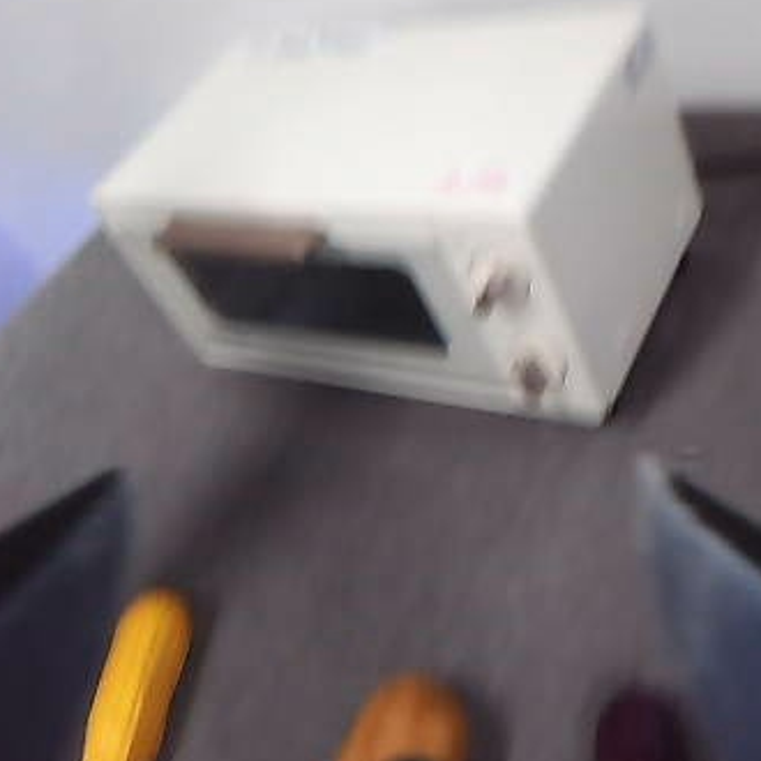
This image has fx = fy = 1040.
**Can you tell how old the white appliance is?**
No, I can't tell its age from this photo.

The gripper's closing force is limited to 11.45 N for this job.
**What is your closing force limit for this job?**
My closing force limit is 11.45 N.

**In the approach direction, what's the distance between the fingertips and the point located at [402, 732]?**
about 29.1 cm

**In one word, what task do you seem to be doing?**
Manipulation

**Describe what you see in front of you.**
A white toaster oven with a brown handle, a dark window and two knobs sits on a dark grey surface. Closer to me are a long yellow object, a rounded orange-brown object and a dark purple one, partly cut off by the bottom edge. My gripper's two jaws show at the left and right, and the image is blurry.

